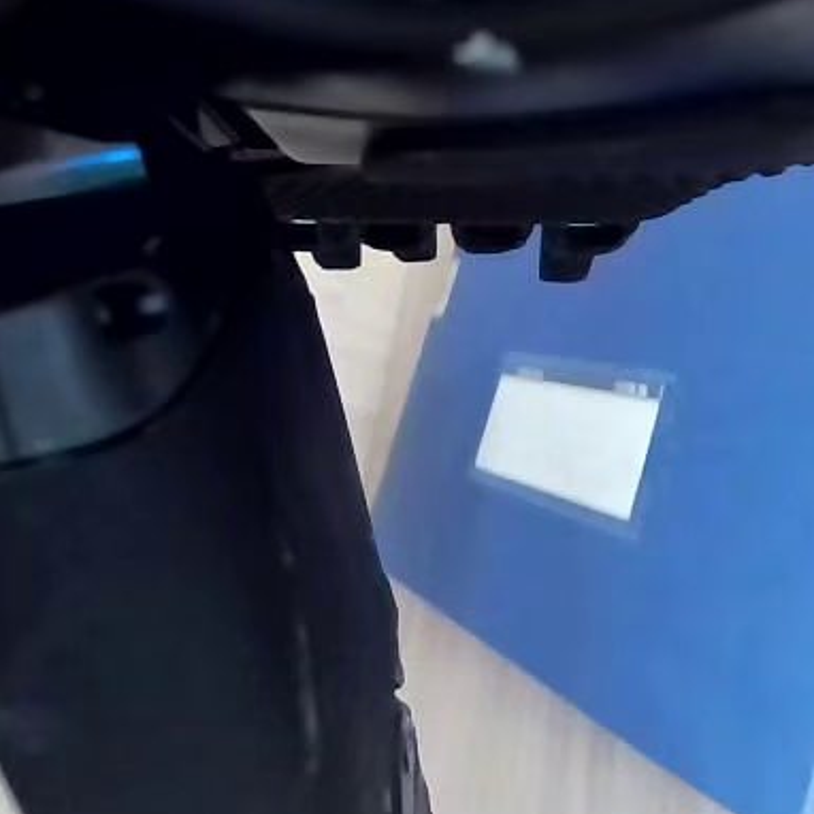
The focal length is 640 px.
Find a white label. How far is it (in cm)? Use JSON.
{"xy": [570, 442], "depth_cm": 24.0}
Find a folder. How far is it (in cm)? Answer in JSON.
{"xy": [738, 563], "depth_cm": 18.4}
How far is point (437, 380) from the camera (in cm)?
31.1
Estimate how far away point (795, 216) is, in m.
0.196
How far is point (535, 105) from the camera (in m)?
0.052
